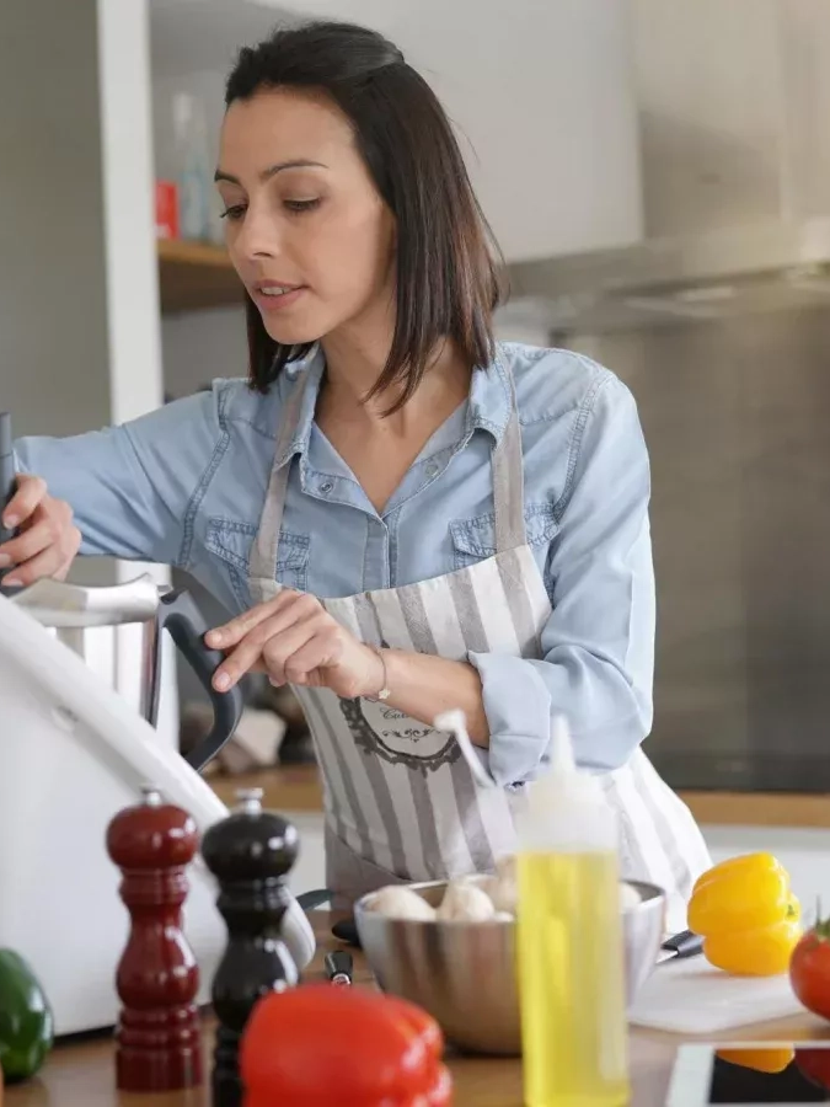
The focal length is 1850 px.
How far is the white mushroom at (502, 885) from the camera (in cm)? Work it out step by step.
Edge pixels: (510, 855), (511, 916)
Real span ≈ 3.3 cm
Span in pixels = sqrt((511 - 510)^2 + (916 - 855)^2) = 61 px
Depth = focal length * real span / span in pixels = 1850 * 3.3 / 61 = 100.1 cm
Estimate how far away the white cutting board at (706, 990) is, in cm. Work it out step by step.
Edge pixels: (629, 1012), (789, 977)
Real span ≈ 9.9 cm
Span in pixels = sqrt((789 - 629)^2 + (1012 - 977)^2) = 164 px
Depth = focal length * real span / span in pixels = 1850 * 9.9 / 164 = 111.7 cm
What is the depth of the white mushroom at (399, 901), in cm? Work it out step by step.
Edge pixels: (362, 903), (436, 909)
Real span ≈ 4.1 cm
Span in pixels = sqrt((436 - 362)^2 + (909 - 903)^2) = 74 px
Depth = focal length * real span / span in pixels = 1850 * 4.1 / 74 = 102.5 cm
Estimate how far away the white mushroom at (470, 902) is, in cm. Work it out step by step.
Edge pixels: (435, 910), (496, 909)
Real span ≈ 3.2 cm
Span in pixels = sqrt((496 - 435)^2 + (910 - 909)^2) = 61 px
Depth = focal length * real span / span in pixels = 1850 * 3.2 / 61 = 97.0 cm
